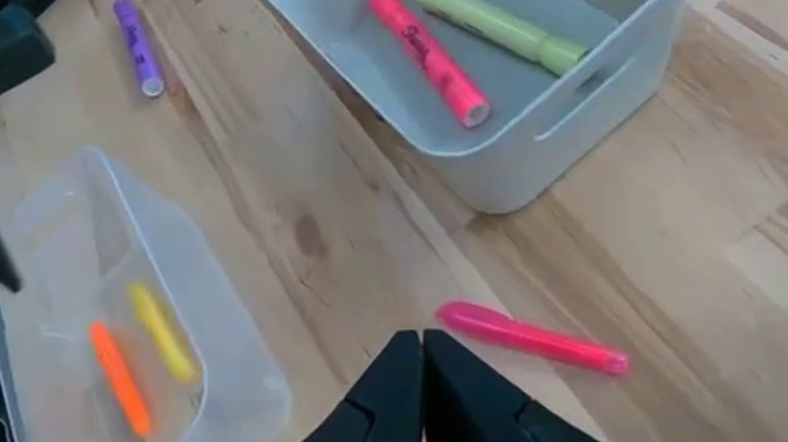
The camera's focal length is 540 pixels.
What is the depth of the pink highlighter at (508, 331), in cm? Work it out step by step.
Actual size ≈ 8.9 cm
Endpoints: (440, 309), (626, 370)
Size in the image = sqrt((626 - 440)^2 + (370 - 309)^2) = 196 px
Distance from the camera = focal length * actual size / size in the image = 540 * 8.9 / 196 = 24.5 cm
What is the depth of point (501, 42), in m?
0.307
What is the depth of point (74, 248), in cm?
41.9
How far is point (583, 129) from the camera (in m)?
0.249
